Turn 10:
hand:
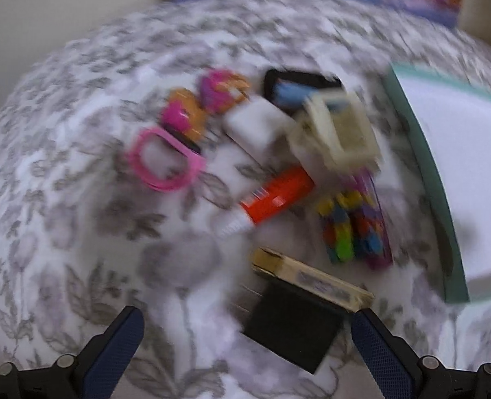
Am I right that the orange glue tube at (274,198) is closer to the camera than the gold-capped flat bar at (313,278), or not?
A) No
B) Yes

A)

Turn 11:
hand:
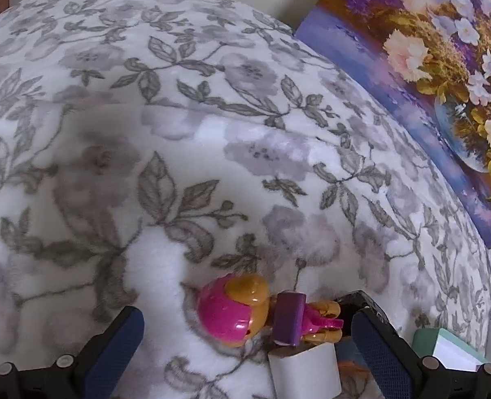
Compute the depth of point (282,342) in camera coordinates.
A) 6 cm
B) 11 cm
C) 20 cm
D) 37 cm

B)

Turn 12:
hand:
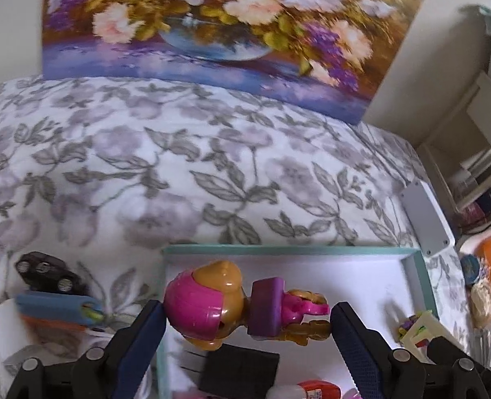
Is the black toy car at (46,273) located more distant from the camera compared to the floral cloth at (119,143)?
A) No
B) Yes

A)

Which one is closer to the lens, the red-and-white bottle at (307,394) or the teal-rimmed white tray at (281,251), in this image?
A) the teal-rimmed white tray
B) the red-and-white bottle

B)

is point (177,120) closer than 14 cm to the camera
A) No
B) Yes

A)

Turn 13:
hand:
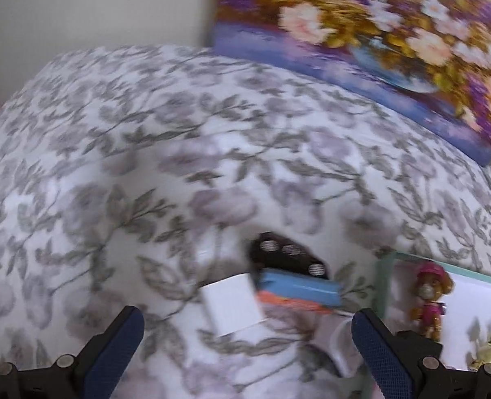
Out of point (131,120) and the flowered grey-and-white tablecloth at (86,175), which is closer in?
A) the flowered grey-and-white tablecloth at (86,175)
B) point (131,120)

A)

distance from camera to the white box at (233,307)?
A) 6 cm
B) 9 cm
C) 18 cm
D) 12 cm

C)

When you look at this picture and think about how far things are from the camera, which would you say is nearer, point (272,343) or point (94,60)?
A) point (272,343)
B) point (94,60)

A)

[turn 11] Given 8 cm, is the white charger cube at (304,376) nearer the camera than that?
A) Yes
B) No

B)

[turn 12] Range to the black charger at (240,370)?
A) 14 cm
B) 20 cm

A)

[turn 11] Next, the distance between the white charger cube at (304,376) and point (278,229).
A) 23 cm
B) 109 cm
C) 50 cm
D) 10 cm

D)

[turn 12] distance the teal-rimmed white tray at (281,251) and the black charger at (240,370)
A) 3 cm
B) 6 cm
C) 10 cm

C)

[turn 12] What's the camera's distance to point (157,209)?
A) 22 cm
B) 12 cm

A)

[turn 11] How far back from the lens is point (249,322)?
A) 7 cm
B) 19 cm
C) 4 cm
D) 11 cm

D)

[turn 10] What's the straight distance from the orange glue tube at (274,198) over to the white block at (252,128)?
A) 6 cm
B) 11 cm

A)

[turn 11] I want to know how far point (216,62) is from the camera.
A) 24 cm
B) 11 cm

A)

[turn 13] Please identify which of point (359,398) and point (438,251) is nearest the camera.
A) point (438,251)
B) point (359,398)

B)

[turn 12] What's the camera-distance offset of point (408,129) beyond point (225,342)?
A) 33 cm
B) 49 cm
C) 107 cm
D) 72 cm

A)

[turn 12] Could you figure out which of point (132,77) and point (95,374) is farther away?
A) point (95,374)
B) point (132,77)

B)

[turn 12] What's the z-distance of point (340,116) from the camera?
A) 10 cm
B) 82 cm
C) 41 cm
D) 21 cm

C)

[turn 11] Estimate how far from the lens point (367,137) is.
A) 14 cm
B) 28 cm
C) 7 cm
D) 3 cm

B)

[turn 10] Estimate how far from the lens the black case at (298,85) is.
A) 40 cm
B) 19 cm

B)

